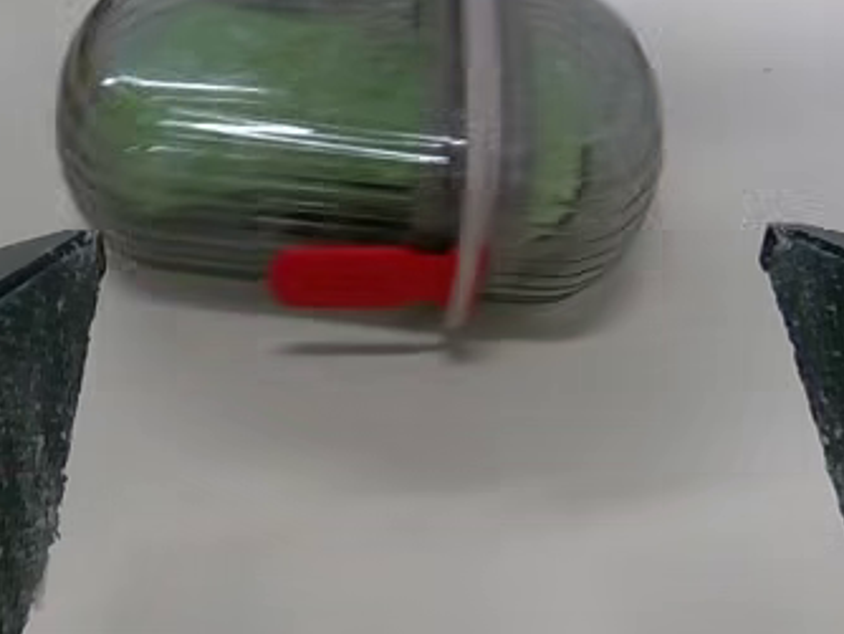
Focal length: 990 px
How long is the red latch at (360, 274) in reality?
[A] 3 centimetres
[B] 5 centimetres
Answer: [A]
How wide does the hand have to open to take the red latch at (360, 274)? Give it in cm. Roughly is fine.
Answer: 1 centimetre
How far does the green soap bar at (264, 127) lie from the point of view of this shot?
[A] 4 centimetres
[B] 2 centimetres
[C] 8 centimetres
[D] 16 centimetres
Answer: [D]
